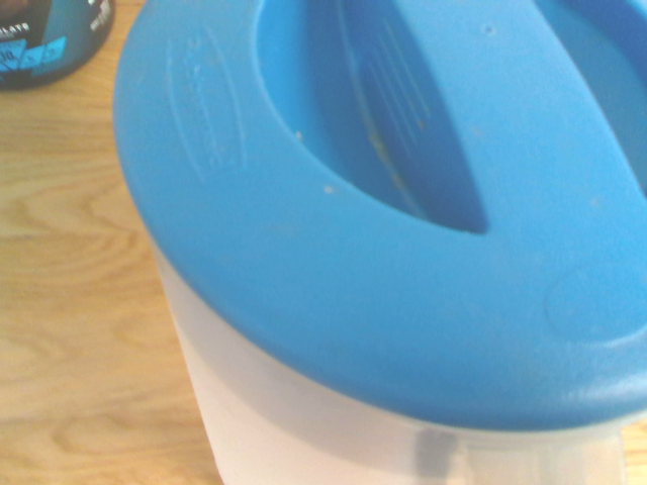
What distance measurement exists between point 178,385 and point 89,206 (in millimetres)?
118

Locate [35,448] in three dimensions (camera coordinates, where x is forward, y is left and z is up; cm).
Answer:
(29.4, 13.6, -9.7)

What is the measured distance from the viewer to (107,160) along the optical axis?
0.37 m

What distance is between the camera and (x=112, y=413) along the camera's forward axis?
30.6cm

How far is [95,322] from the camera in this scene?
12.80 inches

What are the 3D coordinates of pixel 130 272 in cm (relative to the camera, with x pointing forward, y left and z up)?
(34.1, 10.6, -1.6)

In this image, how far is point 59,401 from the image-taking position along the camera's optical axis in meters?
0.30

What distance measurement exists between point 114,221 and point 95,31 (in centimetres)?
12.1

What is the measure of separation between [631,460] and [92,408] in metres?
0.29

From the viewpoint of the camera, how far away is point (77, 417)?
0.30 meters

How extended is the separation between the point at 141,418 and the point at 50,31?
8.57 inches

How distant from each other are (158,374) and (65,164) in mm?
141

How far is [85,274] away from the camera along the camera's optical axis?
336mm

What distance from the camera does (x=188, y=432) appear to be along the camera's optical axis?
30.8 centimetres

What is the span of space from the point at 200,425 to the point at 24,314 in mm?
109

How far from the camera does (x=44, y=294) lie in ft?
1.08

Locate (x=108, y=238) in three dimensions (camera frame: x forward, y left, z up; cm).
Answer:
(34.7, 12.1, 0.3)

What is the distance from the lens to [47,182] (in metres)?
0.36
